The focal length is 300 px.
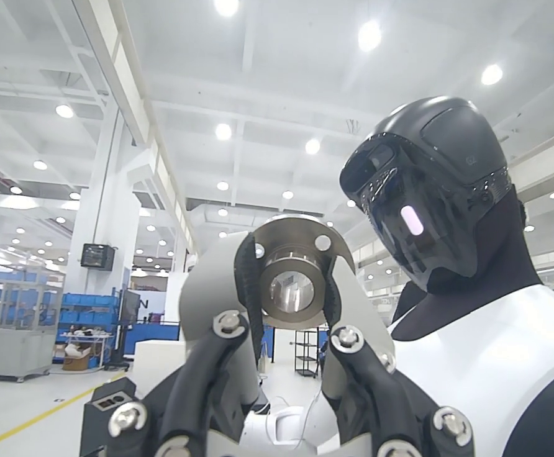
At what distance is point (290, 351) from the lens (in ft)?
23.392

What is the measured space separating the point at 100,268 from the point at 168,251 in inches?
98.01

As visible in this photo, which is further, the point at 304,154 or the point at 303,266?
the point at 304,154

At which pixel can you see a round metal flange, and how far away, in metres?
(299,233), 0.134 metres

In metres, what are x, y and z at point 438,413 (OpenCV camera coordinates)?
(0.041, 0.046, 0.067)

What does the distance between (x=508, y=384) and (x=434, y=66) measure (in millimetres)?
5106

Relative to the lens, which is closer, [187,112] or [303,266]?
[303,266]

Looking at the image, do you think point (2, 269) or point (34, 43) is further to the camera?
point (2, 269)

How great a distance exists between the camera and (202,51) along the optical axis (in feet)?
14.271

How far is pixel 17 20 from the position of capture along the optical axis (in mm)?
3770

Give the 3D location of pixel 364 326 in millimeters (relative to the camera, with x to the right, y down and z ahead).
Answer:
(29, 32, 93)

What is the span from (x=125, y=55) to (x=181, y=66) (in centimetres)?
75.4

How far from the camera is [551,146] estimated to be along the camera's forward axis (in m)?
5.231

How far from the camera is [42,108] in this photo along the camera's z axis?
525.1cm

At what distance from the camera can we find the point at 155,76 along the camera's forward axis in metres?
4.785

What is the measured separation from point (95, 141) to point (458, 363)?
708.4 centimetres

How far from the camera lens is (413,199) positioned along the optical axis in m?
0.343

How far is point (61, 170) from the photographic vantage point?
639.8cm
